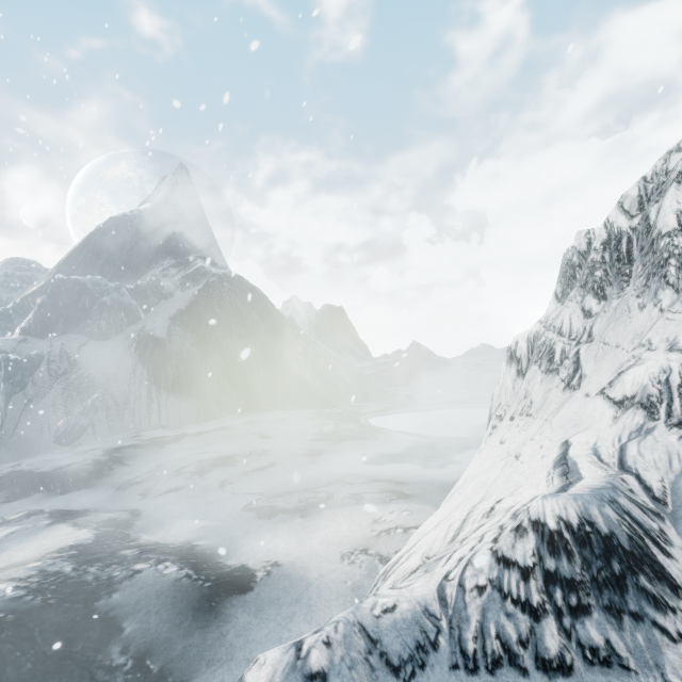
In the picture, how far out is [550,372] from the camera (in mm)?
3160

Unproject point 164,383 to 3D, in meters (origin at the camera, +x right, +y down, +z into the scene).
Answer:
(-9.52, 2.27, 18.41)

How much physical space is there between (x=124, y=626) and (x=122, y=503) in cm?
475

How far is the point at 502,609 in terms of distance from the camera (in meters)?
1.46

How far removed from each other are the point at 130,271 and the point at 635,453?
1663 inches

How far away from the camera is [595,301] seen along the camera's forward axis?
10.7 ft

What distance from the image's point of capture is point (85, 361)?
1822 centimetres

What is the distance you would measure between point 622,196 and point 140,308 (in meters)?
26.2

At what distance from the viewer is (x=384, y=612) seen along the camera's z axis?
1.52 metres

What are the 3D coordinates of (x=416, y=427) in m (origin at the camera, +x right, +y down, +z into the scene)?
(2.93, 3.39, 13.31)

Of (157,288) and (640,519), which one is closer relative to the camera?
(640,519)

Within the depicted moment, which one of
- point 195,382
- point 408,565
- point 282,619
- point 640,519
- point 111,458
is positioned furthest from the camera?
point 195,382

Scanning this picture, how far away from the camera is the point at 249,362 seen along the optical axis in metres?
21.2

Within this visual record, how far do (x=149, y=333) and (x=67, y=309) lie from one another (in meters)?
5.61

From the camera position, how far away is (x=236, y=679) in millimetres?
2418

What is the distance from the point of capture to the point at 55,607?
2820 millimetres

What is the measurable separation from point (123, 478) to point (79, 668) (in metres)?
7.24

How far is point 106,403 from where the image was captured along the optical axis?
1606 cm

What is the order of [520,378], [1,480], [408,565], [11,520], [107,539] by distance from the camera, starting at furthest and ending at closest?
[1,480] > [11,520] > [107,539] > [520,378] > [408,565]

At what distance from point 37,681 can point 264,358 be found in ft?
64.7

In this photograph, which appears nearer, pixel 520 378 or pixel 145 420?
pixel 520 378

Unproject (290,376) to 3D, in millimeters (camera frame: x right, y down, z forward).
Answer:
(-3205, 2261, 21594)

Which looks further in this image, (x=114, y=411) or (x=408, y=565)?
(x=114, y=411)
